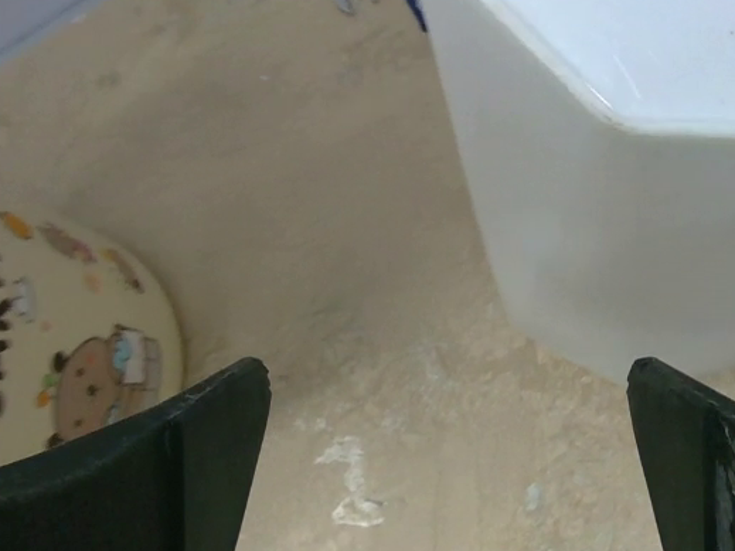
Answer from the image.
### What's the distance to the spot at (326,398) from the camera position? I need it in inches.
I'd say 16.2 in.

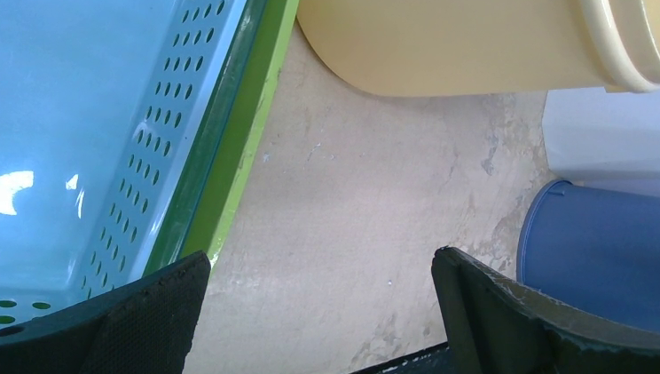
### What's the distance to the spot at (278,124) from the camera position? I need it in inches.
I'd say 13.1 in.

